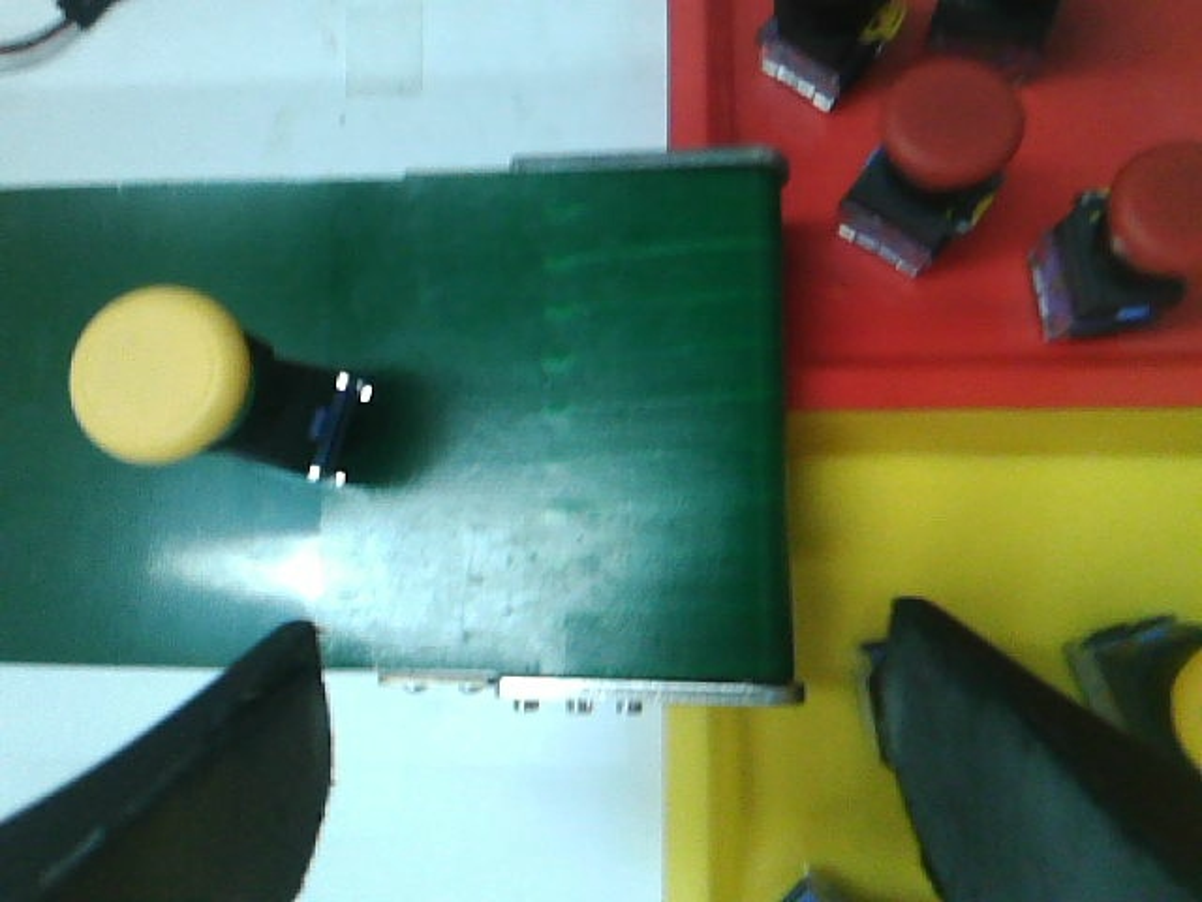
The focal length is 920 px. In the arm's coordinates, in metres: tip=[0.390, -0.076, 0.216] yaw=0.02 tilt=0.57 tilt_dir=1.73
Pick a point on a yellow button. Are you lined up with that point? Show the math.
Yellow button: at (160, 361)
Where the gripper would land: (663, 652)
Error right in the picture: about -0.101 m
Error up in the picture: about 0.065 m
Picture right, in the arm's axes = (cos(yaw), sin(yaw)) = (cos(0.02), sin(0.02)) = (1.000, 0.020)
Picture up, in the arm's axes = (-sin(yaw), cos(yaw)) = (-0.020, 1.000)
Move = error right * picture right + error up * picture up = -0.101 * (1.000, 0.020) + 0.065 * (-0.020, 1.000) = (-0.102, 0.063) m
Target = tip + move = (0.390, -0.076) + (-0.102, 0.063) = (0.288, -0.013) m
Length of the move = sqrt((-0.102)^2 + 0.063^2) = 0.120 m
Lined up (within 0.02 m)? 0.120 >= 0.02, so no
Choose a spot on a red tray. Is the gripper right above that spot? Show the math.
Red tray: at (949, 337)
Where the gripper would land: (663, 652)
Error right in the picture: about 0.097 m
Error up in the picture: about 0.100 m
Picture right, in the arm's axes = (cos(yaw), sin(yaw)) = (cos(0.02), sin(0.02)) = (1.000, 0.020)
Picture up, in the arm's axes = (-sin(yaw), cos(yaw)) = (-0.020, 1.000)
Move = error right * picture right + error up * picture up = 0.097 * (1.000, 0.020) + 0.100 * (-0.020, 1.000) = (0.095, 0.102) m
Target = tip + move = (0.390, -0.076) + (0.095, 0.102) = (0.485, 0.026) m
Length of the move = sqrt(0.095^2 + 0.102^2) = 0.139 m
Lined up (within 0.02 m)? 0.139 >= 0.02, so no
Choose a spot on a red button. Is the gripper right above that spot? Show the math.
Red button: at (953, 117)
Where the gripper would land: (663, 652)
Error right in the picture: about 0.084 m
Error up in the picture: about 0.140 m
Picture right, in the arm's axes = (cos(yaw), sin(yaw)) = (cos(0.02), sin(0.02)) = (1.000, 0.020)
Picture up, in the arm's axes = (-sin(yaw), cos(yaw)) = (-0.020, 1.000)
Move = error right * picture right + error up * picture up = 0.084 * (1.000, 0.020) + 0.140 * (-0.020, 1.000) = (0.081, 0.142) m
Target = tip + move = (0.390, -0.076) + (0.081, 0.142) = (0.471, 0.066) m
Length of the move = sqrt(0.081^2 + 0.142^2) = 0.163 m
Lined up (within 0.02 m)? 0.163 >= 0.02, so no
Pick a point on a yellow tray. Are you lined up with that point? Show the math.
Yellow tray: at (1048, 525)
Where the gripper would land: (663, 652)
Error right in the picture: about 0.124 m
Error up in the picture: about 0.037 m
Picture right, in the arm's axes = (cos(yaw), sin(yaw)) = (cos(0.02), sin(0.02)) = (1.000, 0.020)
Picture up, in the arm's axes = (-sin(yaw), cos(yaw)) = (-0.020, 1.000)
Move = error right * picture right + error up * picture up = 0.124 * (1.000, 0.020) + 0.037 * (-0.020, 1.000) = (0.123, 0.039) m
Target = tip + move = (0.390, -0.076) + (0.123, 0.039) = (0.513, -0.037) m
Length of the move = sqrt(0.123^2 + 0.039^2) = 0.129 m
Lined up (within 0.02 m)? 0.129 >= 0.02, so no
